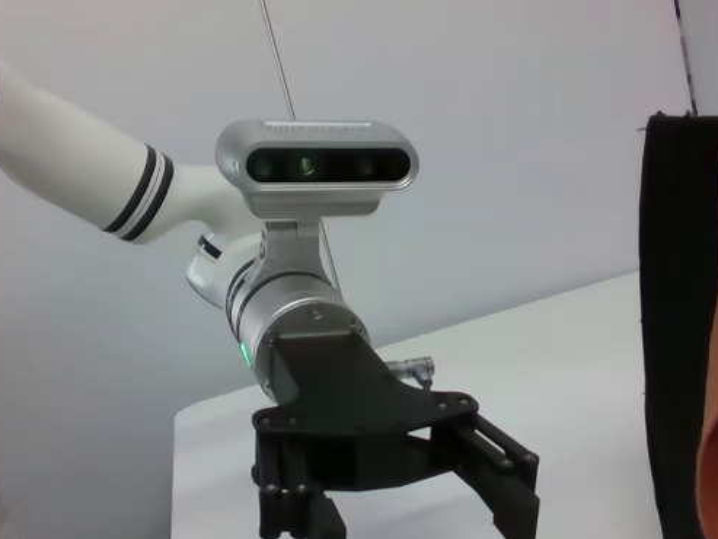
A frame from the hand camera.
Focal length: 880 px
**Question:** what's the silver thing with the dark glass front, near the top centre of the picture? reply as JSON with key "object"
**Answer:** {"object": "depth camera"}

**Question:** Which is closer: the spot at x=150, y=411, the spot at x=442, y=420? Answer in a sentence.
**Answer:** Of the spot at x=150, y=411 and the spot at x=442, y=420, the one in front from the camera's view is the spot at x=442, y=420.

**Question:** How far off is the spot at x=602, y=286 from whoever took this picture? I need it in mm. Answer in a sentence.
**Answer:** The z-distance from the camera to the spot at x=602, y=286 is 958 mm.

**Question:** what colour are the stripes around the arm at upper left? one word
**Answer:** Black

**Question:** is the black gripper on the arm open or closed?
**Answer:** It looks open

**Question:** which is deeper the spot near x=675, y=318 or the spot at x=626, y=268
Answer in a sentence.
**Answer:** When the spot near x=675, y=318 and the spot at x=626, y=268 are compared by camera distance, the farther is the spot at x=626, y=268.

